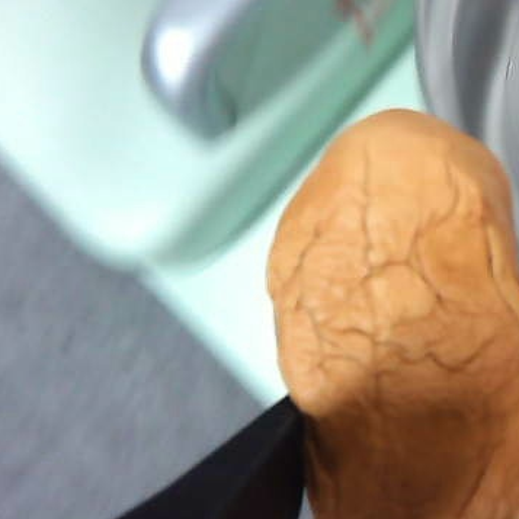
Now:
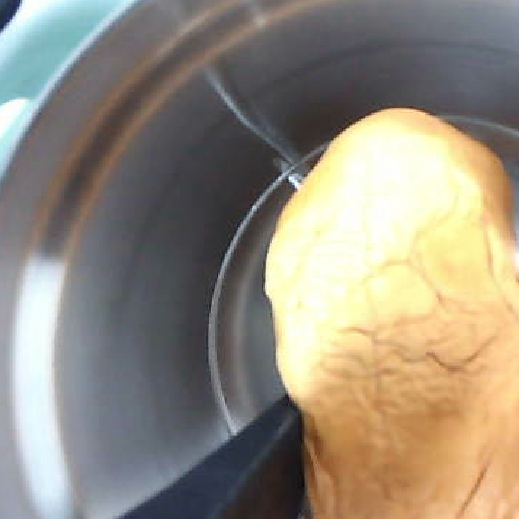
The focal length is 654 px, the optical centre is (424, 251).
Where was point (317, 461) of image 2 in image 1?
moved
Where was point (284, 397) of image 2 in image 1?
on the gripper
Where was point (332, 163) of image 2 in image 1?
moved
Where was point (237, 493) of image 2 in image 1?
on the gripper
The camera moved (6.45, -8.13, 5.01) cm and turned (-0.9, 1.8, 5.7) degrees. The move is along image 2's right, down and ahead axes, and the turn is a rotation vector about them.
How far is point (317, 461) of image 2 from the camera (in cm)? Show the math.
In image 1: it moved, so can't triangulate
Depth by eye ≈ 10.9 cm
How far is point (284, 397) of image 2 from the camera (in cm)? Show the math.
In image 1: it moves with the camera, so can't triangulate
Depth by eye ≈ 11.7 cm
